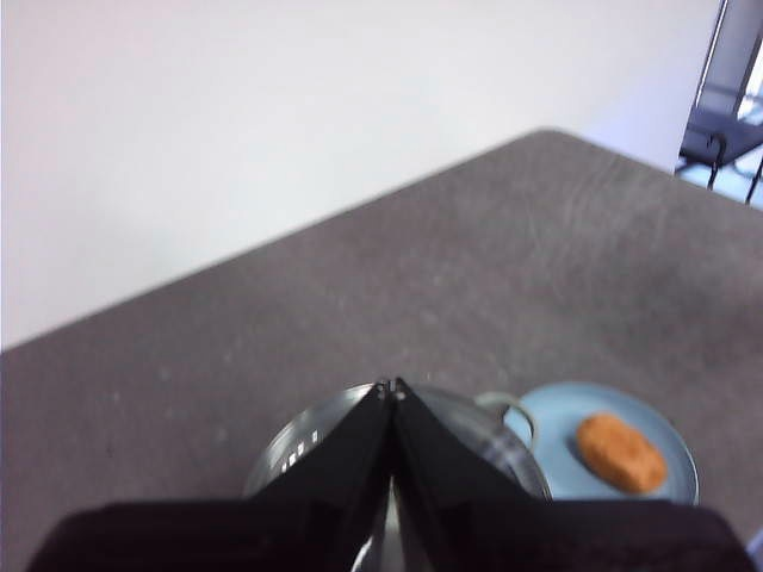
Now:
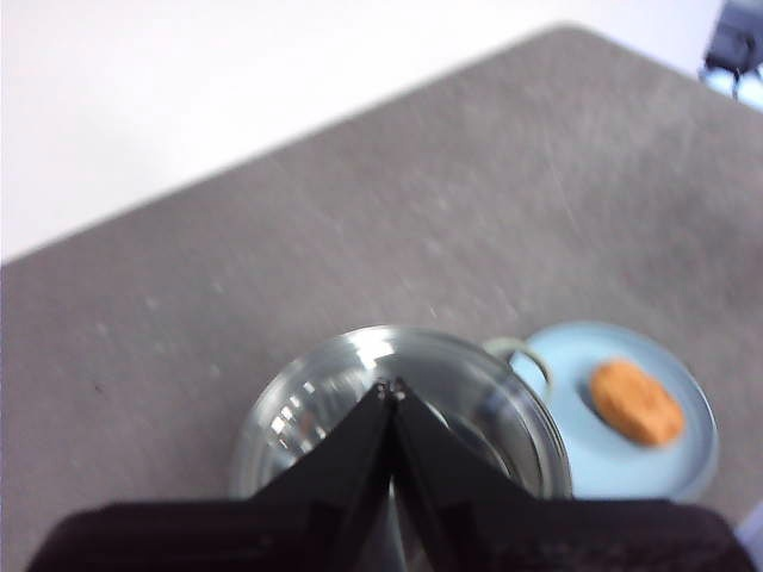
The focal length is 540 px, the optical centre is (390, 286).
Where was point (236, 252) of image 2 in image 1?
[245, 326]
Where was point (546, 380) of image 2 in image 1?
[532, 430]
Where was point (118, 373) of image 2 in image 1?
[130, 438]
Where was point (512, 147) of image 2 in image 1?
[499, 231]
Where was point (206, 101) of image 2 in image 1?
[224, 195]
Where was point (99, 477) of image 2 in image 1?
hidden
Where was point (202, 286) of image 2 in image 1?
[212, 357]
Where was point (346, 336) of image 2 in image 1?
[350, 391]
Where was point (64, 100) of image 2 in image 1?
[99, 193]
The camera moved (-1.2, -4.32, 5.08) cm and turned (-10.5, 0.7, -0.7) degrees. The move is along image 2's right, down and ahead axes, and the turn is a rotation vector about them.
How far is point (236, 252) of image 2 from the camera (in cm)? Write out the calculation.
Match in image 1: (245, 326)
Lens distortion: small
With the camera's turn undone = (245, 326) rotated by (10.5, -0.7, 0.7) degrees = (237, 225)
Parallax in y = 225 - 252 = -27 px
Pixels from centre = 225 - 286 = -61 px
Depth = (focal length · move down - pixels from centre · move ahead) / parallax = (540 · (-4.32) - (-61) · 5.08) / (-27) = (-2332.8 - (-309.88)) / (-27) = -2022.92 / (-27) = 74.9 cm
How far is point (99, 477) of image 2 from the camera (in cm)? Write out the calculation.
Match in image 1: hidden, so can't triangulate
Depth ≈ 54.7 cm
